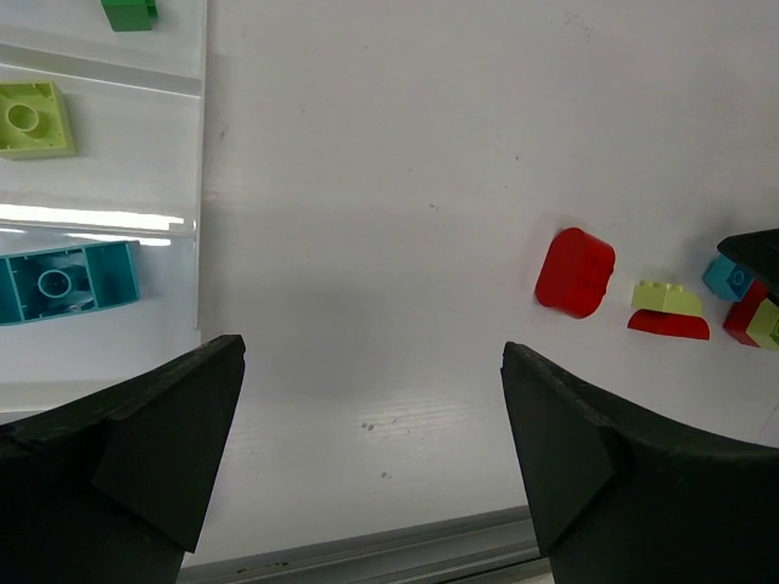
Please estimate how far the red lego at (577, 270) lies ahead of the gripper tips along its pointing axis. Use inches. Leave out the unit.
5.9
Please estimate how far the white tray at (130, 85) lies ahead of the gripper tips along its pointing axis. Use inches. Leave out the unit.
6.6
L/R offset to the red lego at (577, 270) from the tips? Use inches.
5.5 right
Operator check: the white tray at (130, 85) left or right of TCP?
left
